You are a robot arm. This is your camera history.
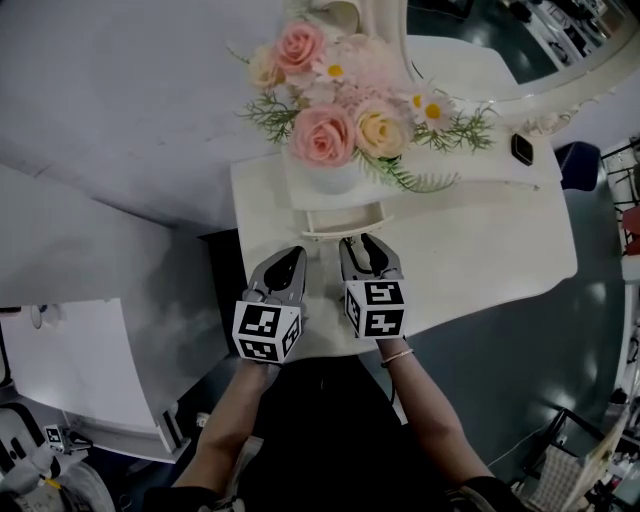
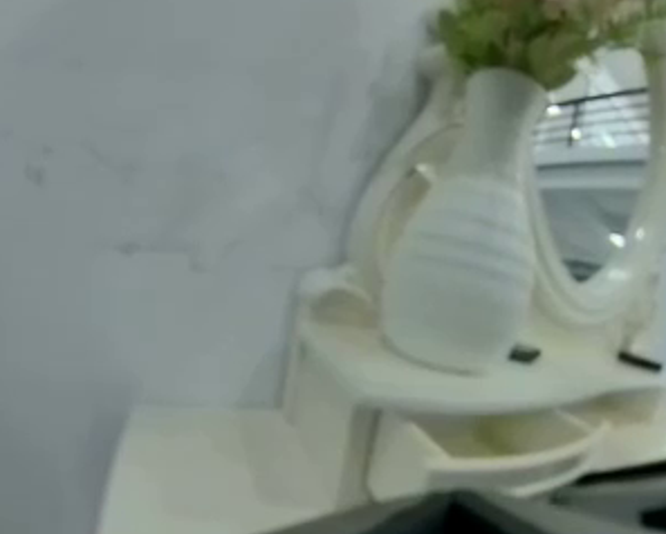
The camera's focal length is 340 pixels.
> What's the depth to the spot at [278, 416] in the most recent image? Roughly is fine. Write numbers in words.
Twenty-eight centimetres
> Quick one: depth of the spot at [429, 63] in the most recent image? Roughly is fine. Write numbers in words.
Twenty-nine centimetres
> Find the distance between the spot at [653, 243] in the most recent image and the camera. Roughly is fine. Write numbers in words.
Forty-four centimetres
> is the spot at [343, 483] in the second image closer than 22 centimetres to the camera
Yep
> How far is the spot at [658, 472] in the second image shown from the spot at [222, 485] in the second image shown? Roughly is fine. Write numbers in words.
Twenty-five centimetres
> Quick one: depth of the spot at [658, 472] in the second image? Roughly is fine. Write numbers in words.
Ten centimetres
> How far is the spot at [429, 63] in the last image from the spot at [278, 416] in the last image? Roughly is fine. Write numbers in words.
Thirty-four centimetres
